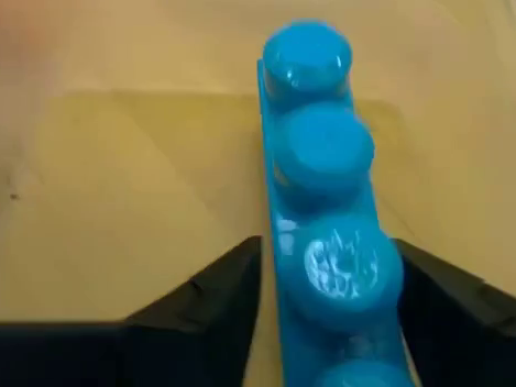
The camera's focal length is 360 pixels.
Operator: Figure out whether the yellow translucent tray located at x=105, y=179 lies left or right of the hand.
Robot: left
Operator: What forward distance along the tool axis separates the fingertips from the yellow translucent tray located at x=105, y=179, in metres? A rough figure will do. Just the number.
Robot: 0.05
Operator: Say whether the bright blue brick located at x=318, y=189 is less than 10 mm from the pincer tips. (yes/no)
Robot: no
